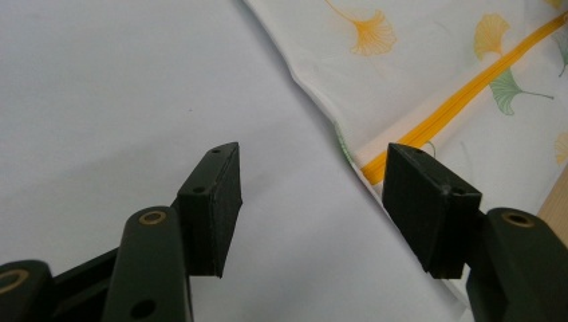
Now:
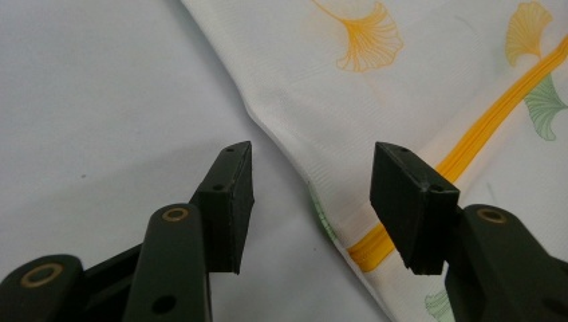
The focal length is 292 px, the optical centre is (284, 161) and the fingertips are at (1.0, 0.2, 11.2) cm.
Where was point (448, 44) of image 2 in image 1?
[430, 41]
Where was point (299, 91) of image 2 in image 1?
[326, 65]
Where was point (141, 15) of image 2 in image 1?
[218, 12]
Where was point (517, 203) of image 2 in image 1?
[485, 158]
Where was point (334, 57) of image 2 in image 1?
[348, 45]
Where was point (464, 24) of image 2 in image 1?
[442, 28]
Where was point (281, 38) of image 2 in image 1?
[312, 30]
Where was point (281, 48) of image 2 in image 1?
[312, 37]
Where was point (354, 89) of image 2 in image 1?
[363, 67]
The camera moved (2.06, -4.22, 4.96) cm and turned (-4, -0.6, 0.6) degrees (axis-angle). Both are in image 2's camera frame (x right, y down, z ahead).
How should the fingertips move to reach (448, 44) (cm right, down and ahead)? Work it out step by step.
In image 1: (430, 41)
Lens distortion: small
Corrected for the turn = (430, 41) rotated by (4, 0.6, -0.6) degrees = (437, 14)
Shift in y = 14 − 44 = -30 px
Pixels from centre = 14 − 161 = -147 px
Depth = (focal length × move down − pixels from centre × move ahead) ÷ shift = (292 × (-4.22) − (-147) × 4.96) ÷ (-30) = (-1232.24 − (-729.12)) ÷ (-30) = -503.12 ÷ (-30) = 16.8 cm
Right of the camera = (x − centre x) × depth ÷ focal length = (448 − 284) × 16.8 ÷ 292 = 9.4 cm
Down from the camera = (y − centre y) × depth ÷ focal length = (44 − 161) × 16.8 ÷ 292 = -6.7 cm
From the fingertips = (right, down, depth) − fingertips = (9.4, -6.7, 16.8) − (1.0, 0.2, 11.2) = (8.4, -6.9, 5.6) cm
Between the fingers? no
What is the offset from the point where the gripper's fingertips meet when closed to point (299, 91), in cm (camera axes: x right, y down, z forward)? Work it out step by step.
In image 1: (326, 65)
Lens distortion: small
Corrected for the turn = (326, 65) rotated by (4, 0.6, -0.6) degrees = (329, 41)
Shift in y = 41 − 91 = -50 px
Pixels from centre = 41 − 161 = -120 px
Depth = (focal length × move down − pixels from centre × move ahead) ÷ shift = (292 × (-4.22) − (-120) × 4.96) ÷ (-50) = (-1232.24 − (-595.2)) ÷ (-50) = -637.04 ÷ (-50) = 12.7 cm
Right of the camera = (x − centre x) × depth ÷ focal length = (299 − 284) × 12.7 ÷ 292 = 0.7 cm
Down from the camera = (y − centre y) × depth ÷ focal length = (91 − 161) × 12.7 ÷ 292 = -3.0 cm
From the fingertips = (right, down, depth) − fingertips = (0.7, -3.0, 12.7) − (1.0, 0.2, 11.2) = (-0.3, -3.2, 1.5) cm
Between the fingers? no
